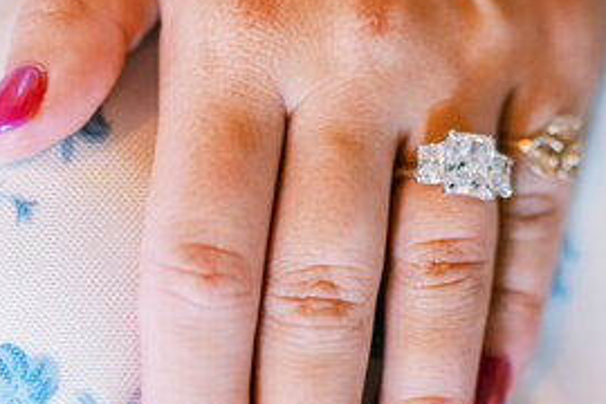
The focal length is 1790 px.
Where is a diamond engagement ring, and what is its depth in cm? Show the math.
Location: (463, 167)
Edges: (405, 164), (510, 173)
Size in the image = sqrt((510 - 405)^2 + (173 - 164)^2) = 105 px
Physical size ≈ 1.8 cm
Depth = focal length * physical size / size in the image = 1790 * 1.8 / 105 = 30.7 cm
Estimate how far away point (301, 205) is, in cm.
29.5
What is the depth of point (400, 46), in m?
0.31
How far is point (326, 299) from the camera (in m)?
0.29
